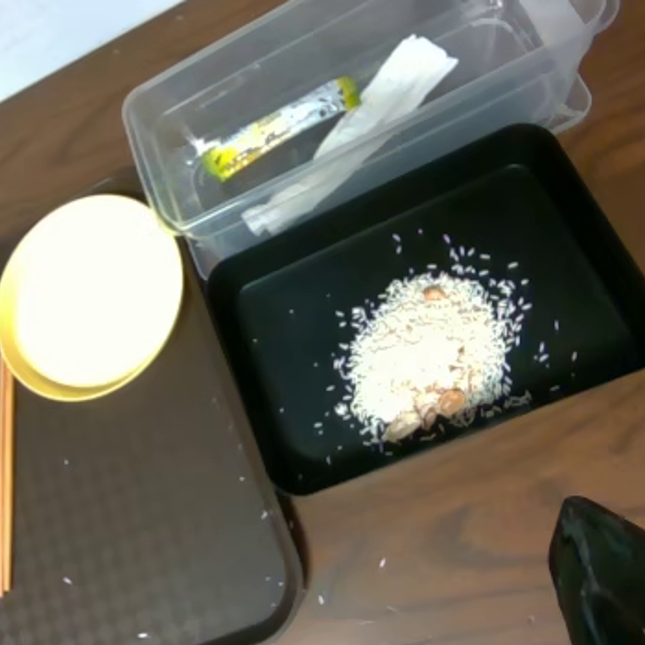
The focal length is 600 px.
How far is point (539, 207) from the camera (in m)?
0.434
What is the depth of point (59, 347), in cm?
53.4
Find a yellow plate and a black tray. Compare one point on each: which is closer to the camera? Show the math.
Yellow plate: pixel (93, 279), depth ≈ 54.0 cm
Black tray: pixel (498, 196), depth ≈ 44.6 cm
Depths: 44.6 < 54.0
Answer: black tray
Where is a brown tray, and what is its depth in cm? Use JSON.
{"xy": [157, 574], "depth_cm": 45.5}
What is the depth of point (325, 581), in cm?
41.8
